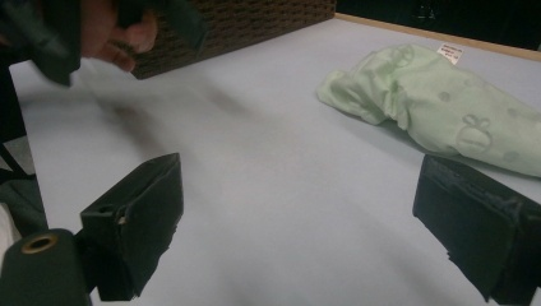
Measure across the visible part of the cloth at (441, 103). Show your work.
Real size ≈ 6.3 cm
Opposite edges: (422, 145), (458, 68)
Apparent size = √((458 - 422)² + (145 - 68)²) = 85 px
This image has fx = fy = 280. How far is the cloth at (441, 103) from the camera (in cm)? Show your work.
Depth = focal length × real size / apparent size = 280 × 6.3 / 85 = 20.8 cm
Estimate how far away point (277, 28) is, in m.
0.434
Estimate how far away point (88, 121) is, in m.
0.288
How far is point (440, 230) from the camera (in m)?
0.082
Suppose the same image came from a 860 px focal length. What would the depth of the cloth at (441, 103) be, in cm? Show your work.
Depth = focal length × real size / apparent size = 860 × 6.3 / 85 = 63.7 cm
